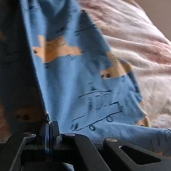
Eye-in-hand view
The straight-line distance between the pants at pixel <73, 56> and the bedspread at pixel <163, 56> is 252 mm.
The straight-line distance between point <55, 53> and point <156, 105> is 186 mm.
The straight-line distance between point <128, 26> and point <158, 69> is 113 mm.
